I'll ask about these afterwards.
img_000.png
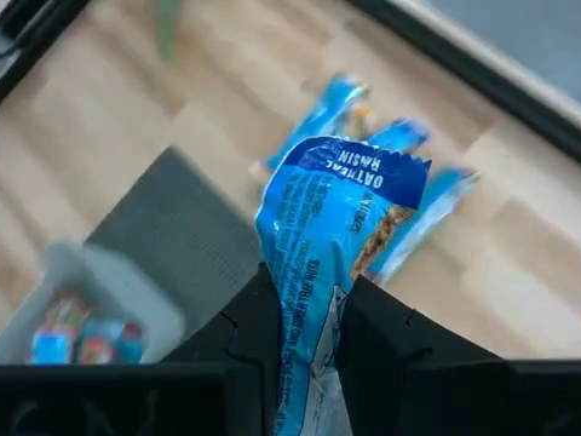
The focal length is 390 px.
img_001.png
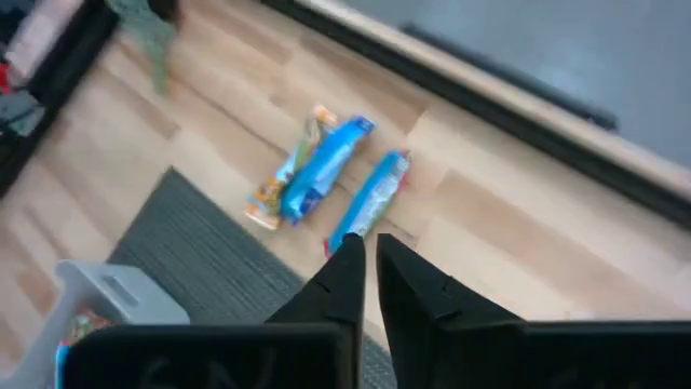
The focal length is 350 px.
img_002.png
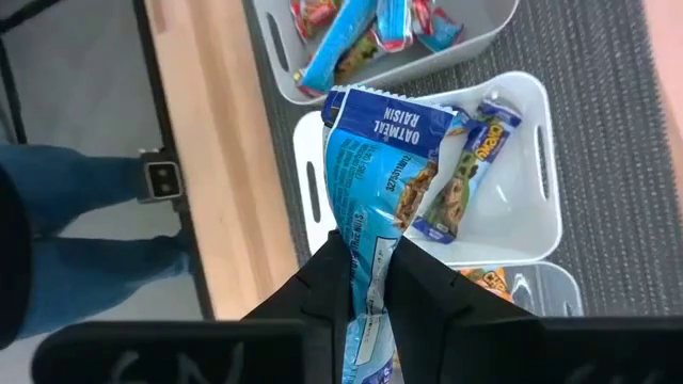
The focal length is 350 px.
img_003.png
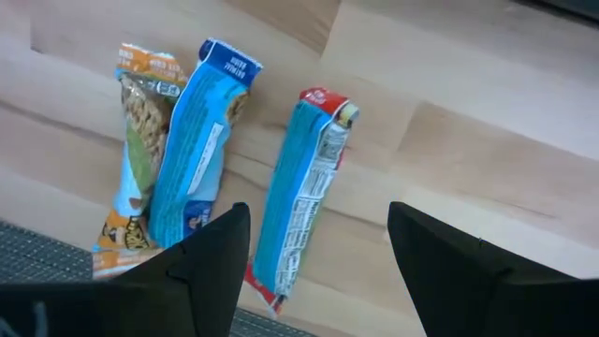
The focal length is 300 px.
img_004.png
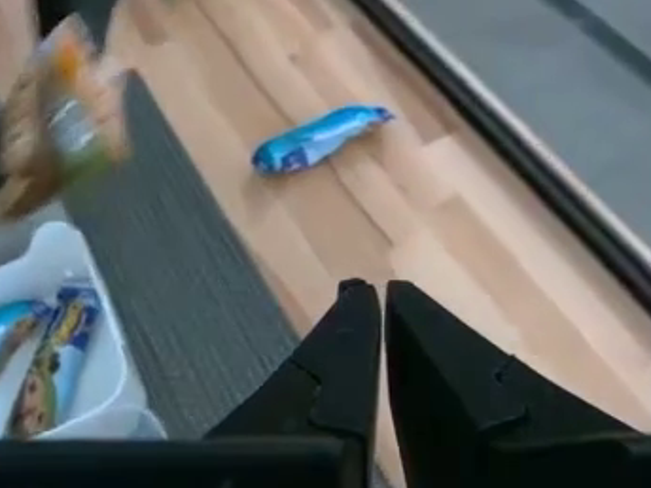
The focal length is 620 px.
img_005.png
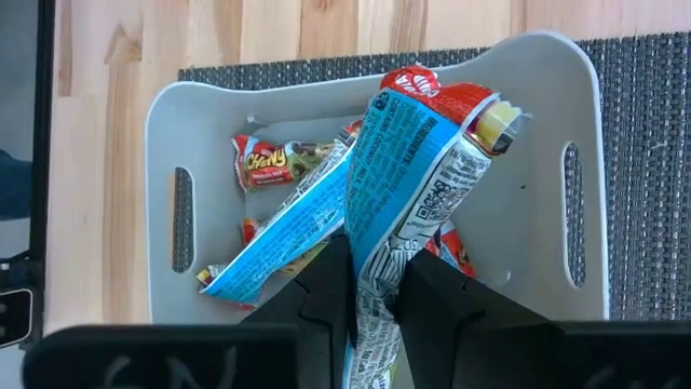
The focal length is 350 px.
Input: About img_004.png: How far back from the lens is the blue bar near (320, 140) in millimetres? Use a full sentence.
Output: The estimated depth of the blue bar near (320, 140) from the camera is 518 millimetres.
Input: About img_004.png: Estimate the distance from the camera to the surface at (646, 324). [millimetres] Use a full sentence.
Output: From where the picture was taken, the surface at (646, 324) is about 454 millimetres away.
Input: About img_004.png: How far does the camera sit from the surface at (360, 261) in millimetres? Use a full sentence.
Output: The surface at (360, 261) appears at a camera distance of 486 millimetres.
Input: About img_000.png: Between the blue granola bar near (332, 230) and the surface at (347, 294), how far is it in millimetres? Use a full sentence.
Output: The vector from the surface at (347, 294) to the blue granola bar near (332, 230) has a length of 15 millimetres.
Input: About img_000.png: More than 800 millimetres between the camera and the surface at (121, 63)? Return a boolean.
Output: False
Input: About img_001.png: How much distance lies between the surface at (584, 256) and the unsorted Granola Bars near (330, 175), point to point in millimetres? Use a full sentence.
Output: The segment joining the surface at (584, 256) and the unsorted Granola Bars near (330, 175) has a length of 235 millimetres.
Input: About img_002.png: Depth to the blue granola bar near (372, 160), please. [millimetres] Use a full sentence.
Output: Along the camera's viewing axis, the blue granola bar near (372, 160) is 92 millimetres out.
